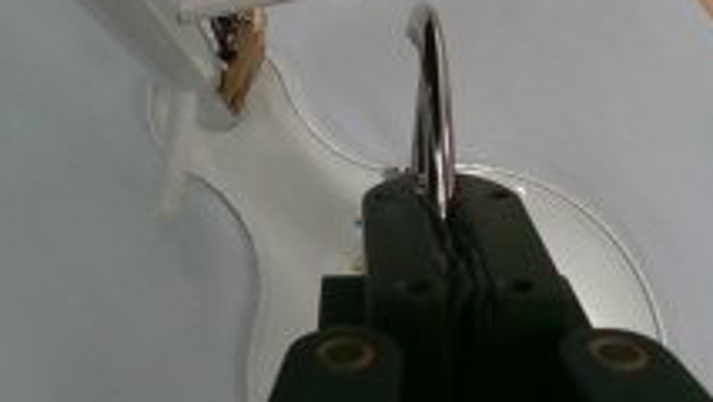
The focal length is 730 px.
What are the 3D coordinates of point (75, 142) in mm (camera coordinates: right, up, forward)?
(-116, 24, 303)

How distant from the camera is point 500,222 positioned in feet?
0.34

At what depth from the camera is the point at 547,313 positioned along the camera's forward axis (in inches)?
3.22

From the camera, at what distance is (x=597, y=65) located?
1.012ft

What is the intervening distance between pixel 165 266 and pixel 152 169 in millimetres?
40

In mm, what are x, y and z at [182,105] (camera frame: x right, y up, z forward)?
(-52, 28, 218)

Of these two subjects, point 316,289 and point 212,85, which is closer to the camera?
point 212,85

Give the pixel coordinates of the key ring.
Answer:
(430, 112)

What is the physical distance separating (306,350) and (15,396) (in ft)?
0.87

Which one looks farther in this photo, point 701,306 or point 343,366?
point 701,306

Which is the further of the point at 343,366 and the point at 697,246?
the point at 697,246

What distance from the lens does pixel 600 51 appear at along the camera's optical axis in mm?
309

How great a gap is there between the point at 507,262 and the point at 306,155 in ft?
0.70

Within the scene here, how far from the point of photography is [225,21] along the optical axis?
223 mm

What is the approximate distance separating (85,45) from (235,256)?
0.357 feet

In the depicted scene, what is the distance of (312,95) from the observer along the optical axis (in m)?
0.30

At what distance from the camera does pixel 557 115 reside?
30.7cm

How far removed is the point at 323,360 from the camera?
0.240 feet
